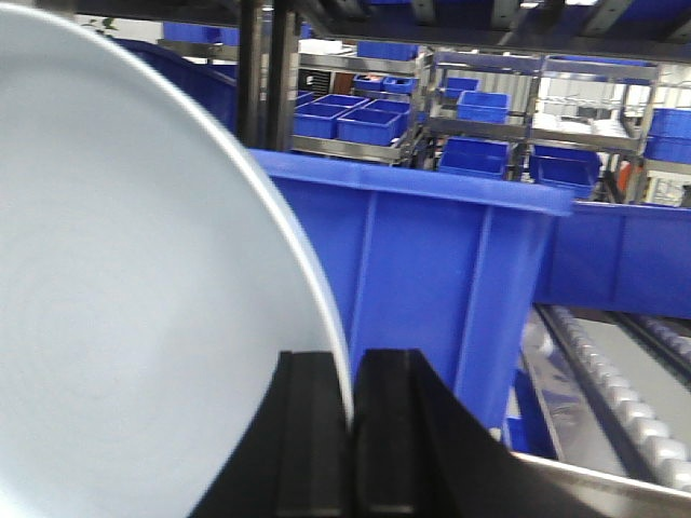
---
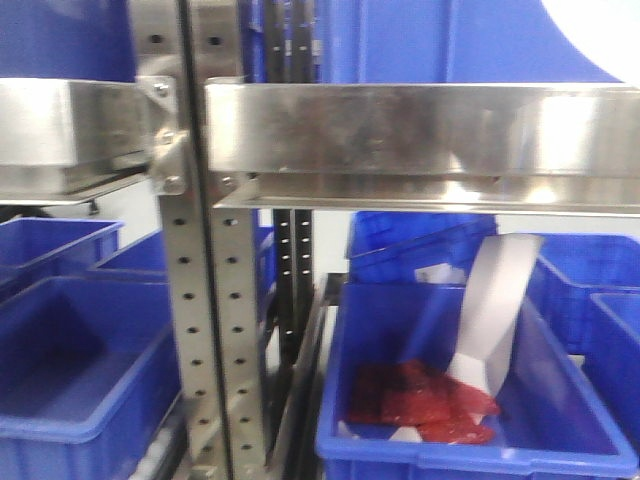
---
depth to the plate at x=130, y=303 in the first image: 13.8 centimetres
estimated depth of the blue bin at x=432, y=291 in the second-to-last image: 31.0 centimetres
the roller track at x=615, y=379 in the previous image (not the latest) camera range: 55.9 centimetres
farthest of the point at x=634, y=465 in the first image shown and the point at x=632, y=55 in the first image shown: the point at x=632, y=55 in the first image shown
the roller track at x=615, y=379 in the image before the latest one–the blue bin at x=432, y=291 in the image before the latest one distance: 35.8 centimetres
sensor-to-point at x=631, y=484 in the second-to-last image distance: 30.5 centimetres
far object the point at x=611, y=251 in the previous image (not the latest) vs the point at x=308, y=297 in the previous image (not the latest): the point at x=611, y=251 in the previous image (not the latest)
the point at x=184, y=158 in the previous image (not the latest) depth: 12.3 centimetres
